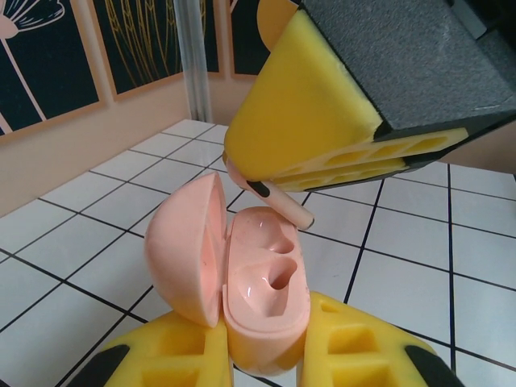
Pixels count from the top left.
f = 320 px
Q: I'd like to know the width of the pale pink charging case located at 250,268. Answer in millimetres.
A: Probably around 43mm.
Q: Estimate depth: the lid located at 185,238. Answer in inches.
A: Around 2.6in.
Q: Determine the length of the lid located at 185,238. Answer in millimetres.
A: My estimate is 31mm.
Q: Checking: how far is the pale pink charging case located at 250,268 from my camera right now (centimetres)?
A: I'd estimate 8.1cm.
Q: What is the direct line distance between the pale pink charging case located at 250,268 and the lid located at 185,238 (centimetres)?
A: About 2.1cm.
